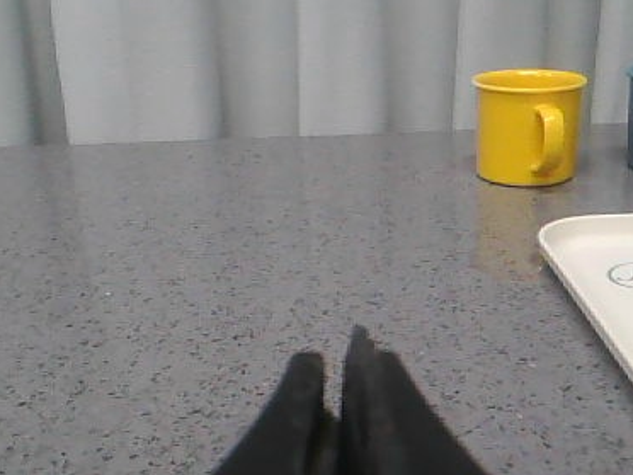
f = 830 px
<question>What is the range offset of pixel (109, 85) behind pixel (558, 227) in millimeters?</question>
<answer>Around 250 mm deeper.</answer>
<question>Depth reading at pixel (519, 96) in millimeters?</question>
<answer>Somewhere near 526 mm.</answer>
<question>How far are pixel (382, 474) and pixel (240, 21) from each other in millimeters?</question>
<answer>approx 639 mm</answer>
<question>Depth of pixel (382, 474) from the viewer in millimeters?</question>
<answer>Close to 85 mm.</answer>
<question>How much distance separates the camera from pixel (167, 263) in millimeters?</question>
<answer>Depth: 452 mm.</answer>
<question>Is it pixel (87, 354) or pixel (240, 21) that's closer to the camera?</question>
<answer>Pixel (87, 354) is in front.</answer>
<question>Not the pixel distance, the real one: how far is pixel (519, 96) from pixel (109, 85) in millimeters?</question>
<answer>I get 344 mm.</answer>
